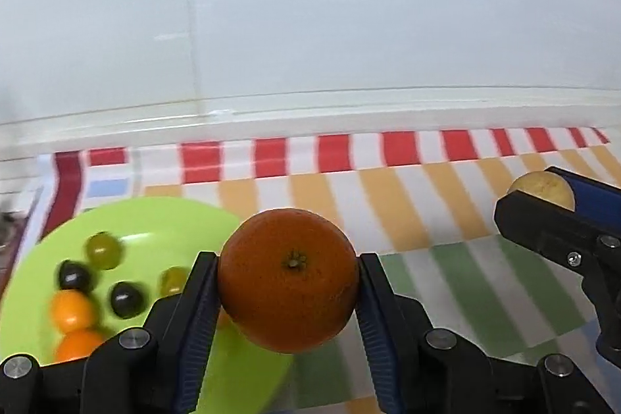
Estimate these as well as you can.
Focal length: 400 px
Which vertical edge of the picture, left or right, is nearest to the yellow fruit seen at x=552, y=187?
right
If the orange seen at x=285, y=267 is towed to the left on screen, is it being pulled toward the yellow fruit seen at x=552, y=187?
no
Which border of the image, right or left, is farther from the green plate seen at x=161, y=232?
right
